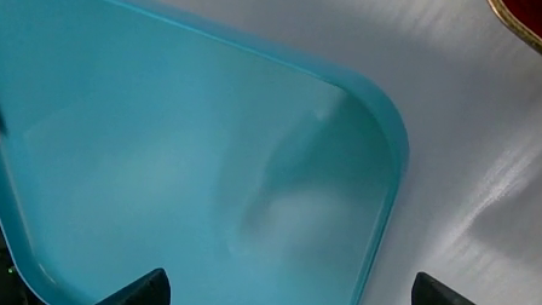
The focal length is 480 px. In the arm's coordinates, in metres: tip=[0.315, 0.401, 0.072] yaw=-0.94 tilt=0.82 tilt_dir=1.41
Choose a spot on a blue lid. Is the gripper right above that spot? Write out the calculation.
Blue lid: at (177, 143)
Spot straight below the gripper: (333, 257)
Offset right in the image ≈ -0.056 m
Offset up in the image ≈ 0.037 m
Image right, in the arm's axes = (cos(yaw), sin(yaw)) = (cos(-0.94), sin(-0.94)) = (0.590, -0.808)
Image up, in the arm's axes = (-sin(yaw), cos(yaw)) = (0.808, 0.590)
Move = offset right * image right + offset up * image up = -0.056 * (0.590, -0.808) + 0.037 * (0.808, 0.590) = (-0.003, 0.067) m
New position = tip + move = (0.315, 0.401) + (-0.003, 0.067) = (0.312, 0.468) m
Length of the move = sqrt((-0.003)^2 + 0.067^2) = 0.067 m
Lined up (within 0.02 m)? 0.067 >= 0.02, so no
